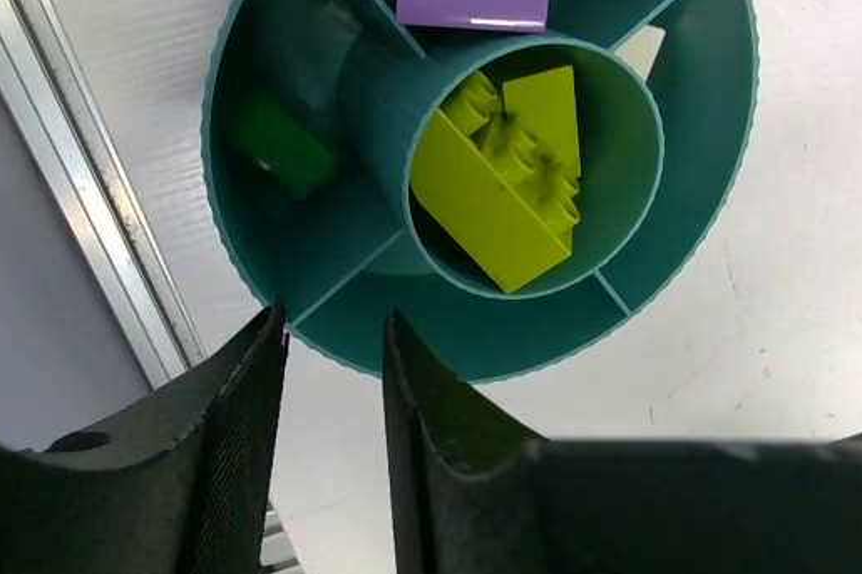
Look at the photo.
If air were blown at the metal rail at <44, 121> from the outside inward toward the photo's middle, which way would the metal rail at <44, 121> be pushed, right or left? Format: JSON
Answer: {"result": "right"}
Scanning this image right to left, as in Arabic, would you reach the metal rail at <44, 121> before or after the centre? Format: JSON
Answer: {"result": "after"}
